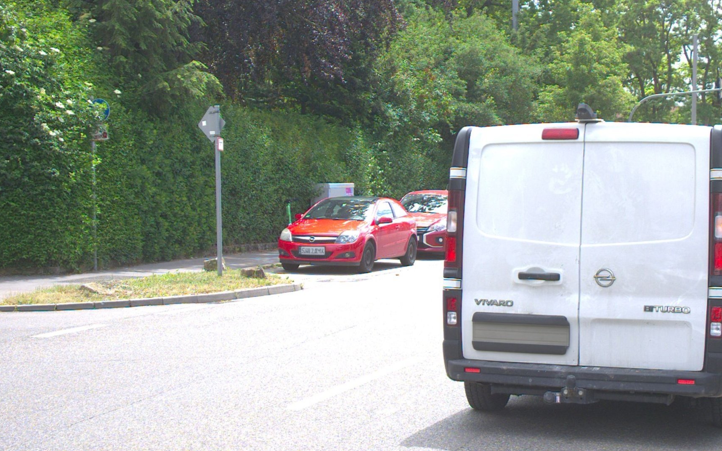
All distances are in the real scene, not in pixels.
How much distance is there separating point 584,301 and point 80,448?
10.3 ft

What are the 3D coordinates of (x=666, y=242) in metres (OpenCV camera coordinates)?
(1.81, 0.10, 8.52)

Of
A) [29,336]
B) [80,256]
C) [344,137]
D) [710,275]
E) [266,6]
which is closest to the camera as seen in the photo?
[710,275]

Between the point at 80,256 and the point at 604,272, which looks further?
the point at 80,256

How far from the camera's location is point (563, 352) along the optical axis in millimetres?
8761

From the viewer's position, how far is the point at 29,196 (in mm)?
24177

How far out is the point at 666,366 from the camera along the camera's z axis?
8472 mm

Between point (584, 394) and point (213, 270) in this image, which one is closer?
point (584, 394)

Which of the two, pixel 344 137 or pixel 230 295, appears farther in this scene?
pixel 344 137

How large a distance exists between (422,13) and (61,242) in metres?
25.7

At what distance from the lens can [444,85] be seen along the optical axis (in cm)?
4195

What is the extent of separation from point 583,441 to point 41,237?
1688cm

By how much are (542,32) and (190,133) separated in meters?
29.5

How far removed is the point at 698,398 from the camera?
830 cm

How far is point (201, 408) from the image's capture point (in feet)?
32.7

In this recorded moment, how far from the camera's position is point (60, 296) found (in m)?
20.0

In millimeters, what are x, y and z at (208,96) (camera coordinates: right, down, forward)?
(-2920, -2449, 27506)

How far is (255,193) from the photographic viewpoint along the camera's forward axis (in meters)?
31.9

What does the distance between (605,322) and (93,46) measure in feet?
63.9

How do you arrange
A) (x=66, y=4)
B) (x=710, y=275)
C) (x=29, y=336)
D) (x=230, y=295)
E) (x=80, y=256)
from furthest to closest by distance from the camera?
(x=66, y=4) > (x=80, y=256) > (x=230, y=295) > (x=29, y=336) > (x=710, y=275)

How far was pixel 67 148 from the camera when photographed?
79.6 ft

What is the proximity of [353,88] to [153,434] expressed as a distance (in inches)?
1232

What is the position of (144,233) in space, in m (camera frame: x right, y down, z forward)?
(-4.02, 0.15, 26.83)
